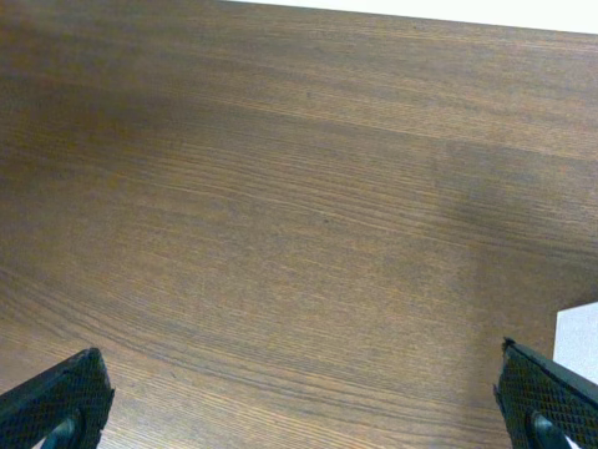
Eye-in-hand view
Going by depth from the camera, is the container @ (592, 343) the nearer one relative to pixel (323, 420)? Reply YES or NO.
YES
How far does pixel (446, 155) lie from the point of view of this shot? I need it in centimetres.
It's 38.9 centimetres away.
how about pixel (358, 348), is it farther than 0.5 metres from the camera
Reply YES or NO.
NO
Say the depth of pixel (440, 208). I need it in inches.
The camera is 14.7 inches from pixel (440, 208).
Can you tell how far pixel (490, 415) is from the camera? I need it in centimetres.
It's 31.2 centimetres away.
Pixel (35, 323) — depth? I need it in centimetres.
The camera is 39.8 centimetres from pixel (35, 323).
